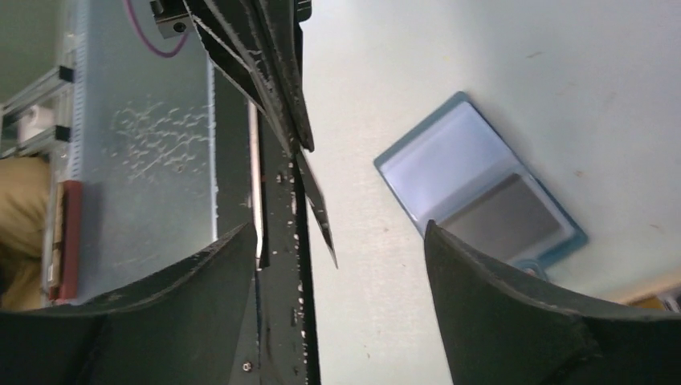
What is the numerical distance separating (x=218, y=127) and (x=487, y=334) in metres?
0.43

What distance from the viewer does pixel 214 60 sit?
0.569 ft

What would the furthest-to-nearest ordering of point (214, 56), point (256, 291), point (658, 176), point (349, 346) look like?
point (256, 291) → point (349, 346) → point (658, 176) → point (214, 56)

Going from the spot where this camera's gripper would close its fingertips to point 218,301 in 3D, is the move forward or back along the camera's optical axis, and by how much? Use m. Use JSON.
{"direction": "back", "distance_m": 0.047}

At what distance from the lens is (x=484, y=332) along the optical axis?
88 millimetres

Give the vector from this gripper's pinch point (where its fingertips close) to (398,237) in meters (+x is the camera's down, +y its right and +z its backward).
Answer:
(0.025, 0.053, -0.172)

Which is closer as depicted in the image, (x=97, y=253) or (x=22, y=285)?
(x=97, y=253)

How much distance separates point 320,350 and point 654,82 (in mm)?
356

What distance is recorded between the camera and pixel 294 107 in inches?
5.66

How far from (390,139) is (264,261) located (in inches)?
7.61

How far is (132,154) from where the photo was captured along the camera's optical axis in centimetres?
54.2

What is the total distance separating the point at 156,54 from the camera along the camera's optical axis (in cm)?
54.6

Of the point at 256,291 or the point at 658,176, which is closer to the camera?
the point at 658,176

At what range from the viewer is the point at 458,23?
12.57 inches

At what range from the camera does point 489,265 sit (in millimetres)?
99

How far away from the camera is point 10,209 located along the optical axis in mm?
656

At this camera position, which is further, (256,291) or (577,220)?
(256,291)

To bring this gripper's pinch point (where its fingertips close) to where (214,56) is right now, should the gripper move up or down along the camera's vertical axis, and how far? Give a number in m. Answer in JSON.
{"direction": "up", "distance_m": 0.085}

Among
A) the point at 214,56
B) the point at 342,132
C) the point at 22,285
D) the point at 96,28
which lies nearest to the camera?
the point at 214,56

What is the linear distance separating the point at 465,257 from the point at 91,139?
2.331 ft

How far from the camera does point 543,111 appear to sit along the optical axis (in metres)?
0.28

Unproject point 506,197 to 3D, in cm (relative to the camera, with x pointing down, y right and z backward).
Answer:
(0.4, 12.9, -27.3)

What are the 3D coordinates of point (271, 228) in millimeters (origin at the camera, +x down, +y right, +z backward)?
(41, -82, -392)

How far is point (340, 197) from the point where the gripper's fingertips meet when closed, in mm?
207

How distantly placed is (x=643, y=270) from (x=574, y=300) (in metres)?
0.23

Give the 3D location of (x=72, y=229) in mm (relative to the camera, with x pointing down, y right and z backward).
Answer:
(62, -454, -573)

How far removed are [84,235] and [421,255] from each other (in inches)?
22.63
